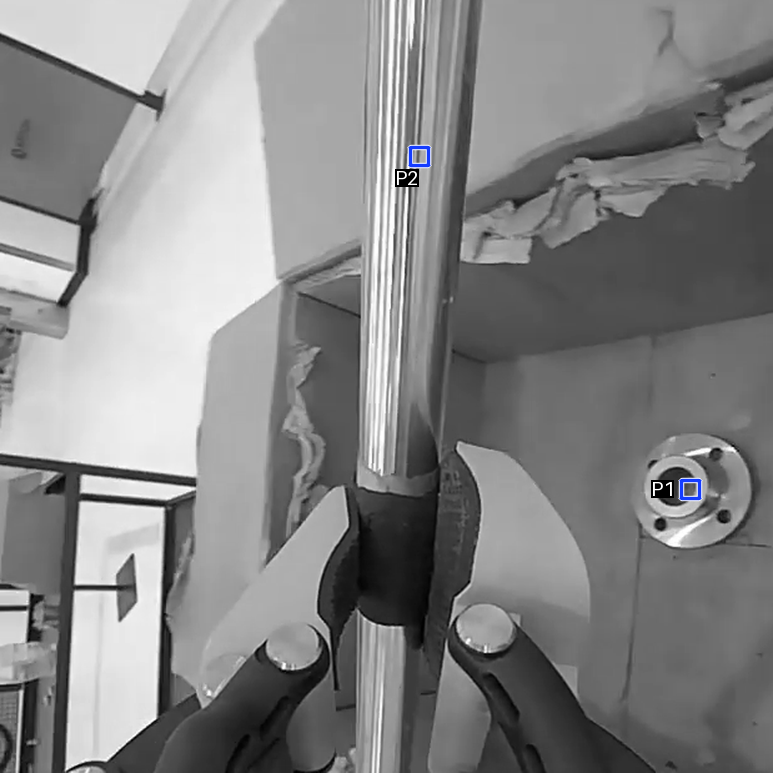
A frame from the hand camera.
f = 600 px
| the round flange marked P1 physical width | 5.3 centimetres. |
